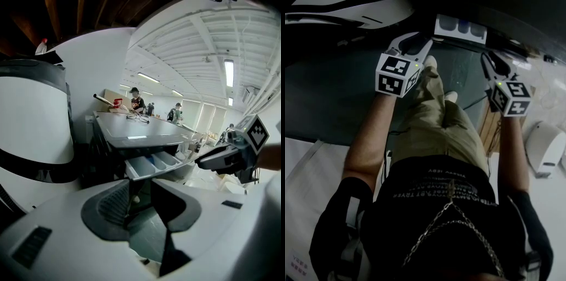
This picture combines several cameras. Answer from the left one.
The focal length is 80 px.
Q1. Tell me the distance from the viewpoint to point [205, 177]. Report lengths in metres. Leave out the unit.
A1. 1.803

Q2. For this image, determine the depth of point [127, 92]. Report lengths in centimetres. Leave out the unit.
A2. 550.3

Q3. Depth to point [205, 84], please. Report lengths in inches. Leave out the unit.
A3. 105.3

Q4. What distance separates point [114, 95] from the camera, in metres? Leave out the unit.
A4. 1.332

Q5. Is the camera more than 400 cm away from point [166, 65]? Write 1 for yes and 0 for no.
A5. 0

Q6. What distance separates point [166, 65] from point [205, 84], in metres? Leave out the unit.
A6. 2.002

